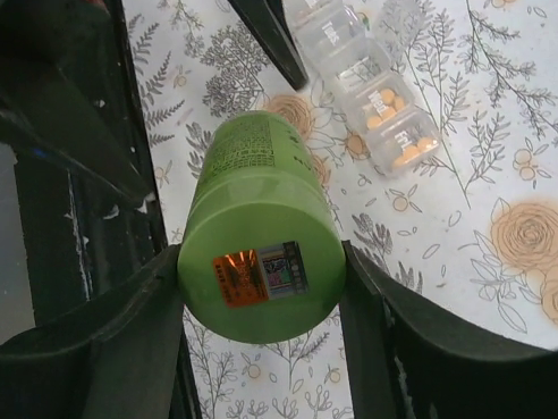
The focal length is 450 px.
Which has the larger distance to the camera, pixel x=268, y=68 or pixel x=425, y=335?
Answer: pixel x=268, y=68
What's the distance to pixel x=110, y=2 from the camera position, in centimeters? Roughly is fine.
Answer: approx. 37 cm
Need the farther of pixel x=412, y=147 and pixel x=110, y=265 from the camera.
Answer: pixel x=110, y=265
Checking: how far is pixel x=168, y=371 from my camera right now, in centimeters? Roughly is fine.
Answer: approx. 12 cm
